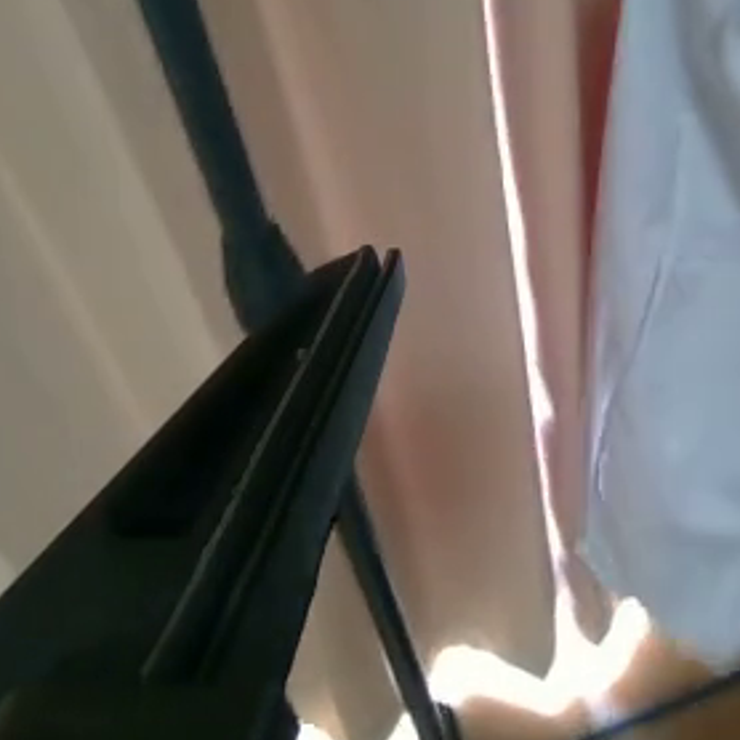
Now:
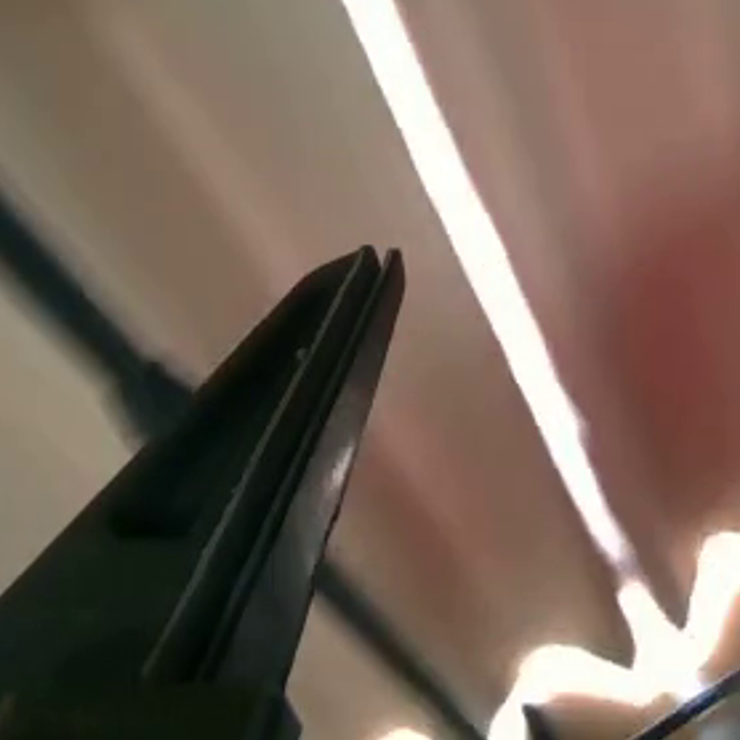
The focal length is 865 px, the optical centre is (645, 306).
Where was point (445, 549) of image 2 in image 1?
[405, 522]
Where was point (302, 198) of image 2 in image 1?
[383, 143]
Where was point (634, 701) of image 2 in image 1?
[553, 716]
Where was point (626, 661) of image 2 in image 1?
[543, 670]
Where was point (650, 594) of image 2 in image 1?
[573, 607]
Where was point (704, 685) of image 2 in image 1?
[616, 713]
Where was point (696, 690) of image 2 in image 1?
[608, 717]
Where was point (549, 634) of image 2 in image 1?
[478, 635]
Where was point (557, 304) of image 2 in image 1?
[574, 297]
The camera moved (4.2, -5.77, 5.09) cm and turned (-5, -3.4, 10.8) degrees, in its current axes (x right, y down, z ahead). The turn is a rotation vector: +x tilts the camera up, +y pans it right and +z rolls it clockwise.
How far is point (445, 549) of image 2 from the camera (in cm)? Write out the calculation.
In image 1: (405, 522)
Lens distortion: small
Without the rotation = (405, 522) rotated by (5, 3.4, -10.8) degrees = (499, 476)
Shift in y = 476 − 549 = -73 px
Pixels from centre = 476 − 306 = 170 px
Depth = (focal length × move down − pixels from centre × move ahead) ÷ shift = (865 × (-5.77) − 170 × 5.09) ÷ (-73) = (-4991.05 − 865.3) ÷ (-73) = -5856.35 ÷ (-73) = 80.2 cm
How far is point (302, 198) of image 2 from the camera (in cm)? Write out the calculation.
In image 1: (383, 143)
Lens distortion: small
Without the rotation = (383, 143) rotated by (5, 3.4, -10.8) degrees = (401, 115)
Shift in x = 401 − 302 = 99 px
Pixels from centre = 401 − 645 = -244 px
Depth = (focal length × move right − pixels from centre × move ahead) ÷ shift = (865 × 4.2 − (-244) × 5.09) ÷ 99 = (3633 − (-1241.96)) ÷ 99 = 4874.96 ÷ 99 = 49.2 cm
